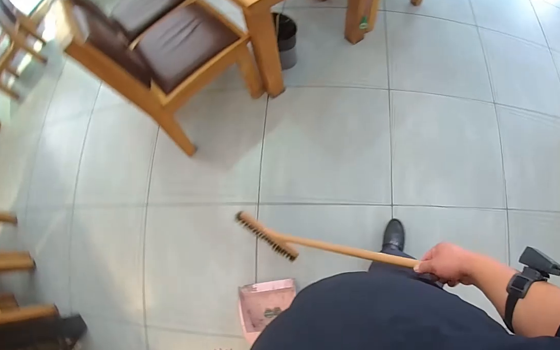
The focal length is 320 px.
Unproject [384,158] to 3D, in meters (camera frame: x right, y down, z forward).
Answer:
(0.482, -0.086, 1.421)

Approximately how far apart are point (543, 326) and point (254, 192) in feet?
4.232

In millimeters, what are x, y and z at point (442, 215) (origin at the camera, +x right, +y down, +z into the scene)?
(747, 175, 1314)

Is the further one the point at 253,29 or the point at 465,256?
the point at 253,29

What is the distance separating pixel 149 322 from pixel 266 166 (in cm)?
96.9

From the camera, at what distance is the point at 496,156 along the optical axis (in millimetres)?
1368

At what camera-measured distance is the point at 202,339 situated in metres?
1.255

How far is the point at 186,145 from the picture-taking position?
4.752 feet

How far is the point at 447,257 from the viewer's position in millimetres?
450

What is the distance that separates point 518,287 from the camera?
318mm

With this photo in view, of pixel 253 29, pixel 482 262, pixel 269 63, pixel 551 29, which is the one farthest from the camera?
pixel 551 29

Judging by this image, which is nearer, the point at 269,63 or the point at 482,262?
the point at 482,262

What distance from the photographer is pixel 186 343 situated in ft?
4.180

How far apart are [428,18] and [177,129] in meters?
1.568

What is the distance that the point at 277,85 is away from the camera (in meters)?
1.478

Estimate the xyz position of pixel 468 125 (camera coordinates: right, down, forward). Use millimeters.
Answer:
(961, -299, 1431)

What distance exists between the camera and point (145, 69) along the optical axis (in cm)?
109.5

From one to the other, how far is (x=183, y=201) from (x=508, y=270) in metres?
1.425

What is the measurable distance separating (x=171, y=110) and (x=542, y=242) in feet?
6.309

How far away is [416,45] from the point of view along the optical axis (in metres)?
1.575

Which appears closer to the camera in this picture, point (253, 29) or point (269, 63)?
point (253, 29)

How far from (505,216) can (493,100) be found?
67.5 cm

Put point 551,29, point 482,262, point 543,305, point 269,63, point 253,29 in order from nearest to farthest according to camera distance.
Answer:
point 543,305
point 482,262
point 253,29
point 269,63
point 551,29
